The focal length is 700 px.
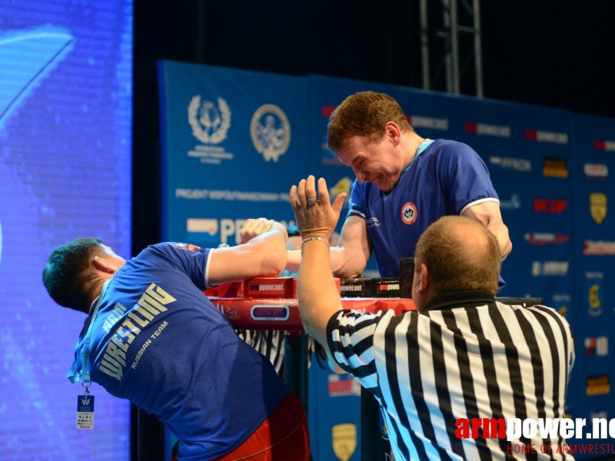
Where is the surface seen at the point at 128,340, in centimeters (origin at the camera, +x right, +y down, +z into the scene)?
(-48, 30, 187)

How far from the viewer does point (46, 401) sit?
12.7 ft

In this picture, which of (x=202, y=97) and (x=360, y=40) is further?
(x=360, y=40)

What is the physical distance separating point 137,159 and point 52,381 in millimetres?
1453

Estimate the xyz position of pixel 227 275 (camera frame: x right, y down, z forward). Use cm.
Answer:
(-24, 13, 205)

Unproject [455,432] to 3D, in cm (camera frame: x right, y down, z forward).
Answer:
(30, 41, 144)

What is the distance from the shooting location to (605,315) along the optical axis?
19.4 ft

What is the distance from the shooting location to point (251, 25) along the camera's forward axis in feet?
16.5

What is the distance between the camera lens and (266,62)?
509 cm

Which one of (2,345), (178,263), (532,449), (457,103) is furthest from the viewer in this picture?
(457,103)

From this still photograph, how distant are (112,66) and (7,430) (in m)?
2.16

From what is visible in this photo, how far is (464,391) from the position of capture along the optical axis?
143cm

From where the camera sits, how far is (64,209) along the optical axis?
3.99m

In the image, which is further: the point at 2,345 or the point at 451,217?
the point at 2,345

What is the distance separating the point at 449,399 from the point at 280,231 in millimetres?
919

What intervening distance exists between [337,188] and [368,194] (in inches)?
86.1

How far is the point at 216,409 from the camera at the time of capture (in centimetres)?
187

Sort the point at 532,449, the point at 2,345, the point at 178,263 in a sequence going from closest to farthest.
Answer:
the point at 532,449
the point at 178,263
the point at 2,345

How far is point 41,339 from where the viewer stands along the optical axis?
12.7ft

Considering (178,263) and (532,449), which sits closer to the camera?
(532,449)

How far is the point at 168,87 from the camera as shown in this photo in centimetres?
415

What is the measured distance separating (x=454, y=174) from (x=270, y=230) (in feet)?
2.04

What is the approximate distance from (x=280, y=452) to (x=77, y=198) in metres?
2.58
